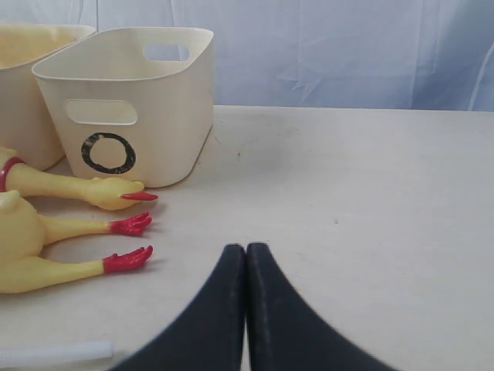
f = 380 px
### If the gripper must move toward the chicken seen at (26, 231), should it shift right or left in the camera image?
left

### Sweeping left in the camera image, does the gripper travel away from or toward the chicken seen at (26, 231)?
toward

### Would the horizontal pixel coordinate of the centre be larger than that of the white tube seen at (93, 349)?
yes

